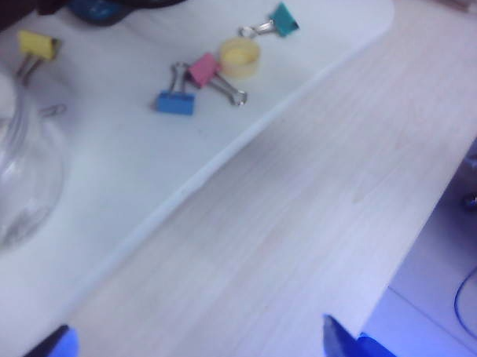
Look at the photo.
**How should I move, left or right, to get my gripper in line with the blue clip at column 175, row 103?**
My answer: left.

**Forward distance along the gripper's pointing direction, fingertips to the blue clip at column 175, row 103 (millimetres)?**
188 mm more.

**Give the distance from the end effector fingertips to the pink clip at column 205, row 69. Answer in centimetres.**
Close to 22 cm.

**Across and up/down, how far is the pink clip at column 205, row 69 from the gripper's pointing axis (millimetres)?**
It's 13 mm to the left and 26 mm up.

